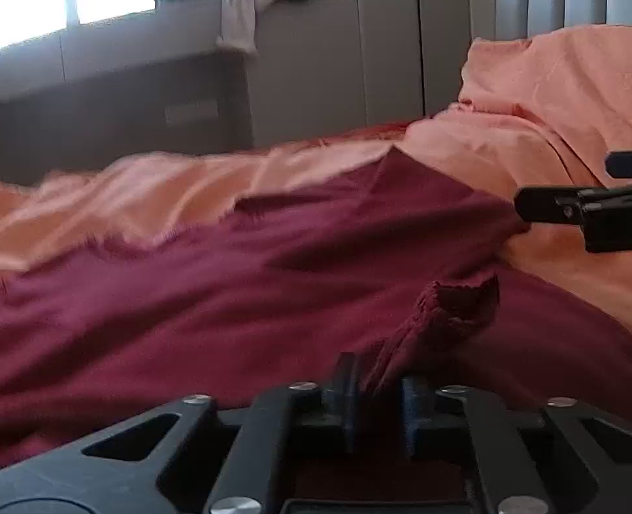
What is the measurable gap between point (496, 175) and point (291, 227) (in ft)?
0.66

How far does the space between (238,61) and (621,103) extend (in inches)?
60.95

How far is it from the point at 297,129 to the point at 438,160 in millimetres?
1489

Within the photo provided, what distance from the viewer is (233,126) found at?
7.089 ft

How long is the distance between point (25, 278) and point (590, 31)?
0.90 metres

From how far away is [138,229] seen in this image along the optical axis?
1.571 feet

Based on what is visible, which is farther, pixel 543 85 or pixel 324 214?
pixel 543 85

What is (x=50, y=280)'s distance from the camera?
39.3cm

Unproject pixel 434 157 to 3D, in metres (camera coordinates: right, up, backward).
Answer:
(0.116, 0.099, -0.473)

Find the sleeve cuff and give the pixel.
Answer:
[441,317]

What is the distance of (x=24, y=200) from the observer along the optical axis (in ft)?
2.12

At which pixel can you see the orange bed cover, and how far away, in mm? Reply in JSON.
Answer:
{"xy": [624, 95], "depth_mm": 537}

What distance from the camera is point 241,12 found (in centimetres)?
158.8

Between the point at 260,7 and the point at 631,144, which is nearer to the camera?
the point at 631,144

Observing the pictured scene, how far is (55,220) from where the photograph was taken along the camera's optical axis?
0.52 metres

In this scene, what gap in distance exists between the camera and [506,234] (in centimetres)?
31.5

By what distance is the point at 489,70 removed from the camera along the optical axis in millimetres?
874

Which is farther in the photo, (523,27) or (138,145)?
(138,145)

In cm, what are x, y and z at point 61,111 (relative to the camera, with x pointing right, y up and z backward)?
(-119.9, 65.5, -199.0)
